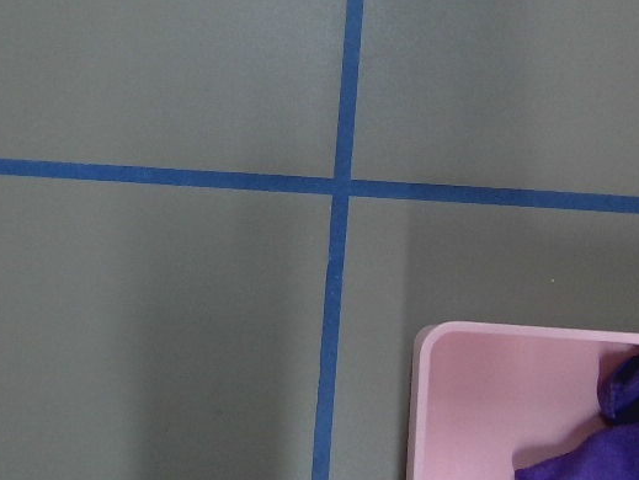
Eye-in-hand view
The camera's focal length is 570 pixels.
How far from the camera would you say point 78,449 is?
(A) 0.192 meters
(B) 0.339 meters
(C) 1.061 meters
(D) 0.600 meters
B
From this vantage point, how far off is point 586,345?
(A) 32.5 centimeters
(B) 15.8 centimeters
A
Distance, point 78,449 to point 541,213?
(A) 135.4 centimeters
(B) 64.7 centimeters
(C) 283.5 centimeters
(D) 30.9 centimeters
D
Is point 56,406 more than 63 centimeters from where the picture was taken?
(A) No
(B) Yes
A
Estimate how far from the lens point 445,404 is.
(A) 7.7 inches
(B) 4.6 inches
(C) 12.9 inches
C
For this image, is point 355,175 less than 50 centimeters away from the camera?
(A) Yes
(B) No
A
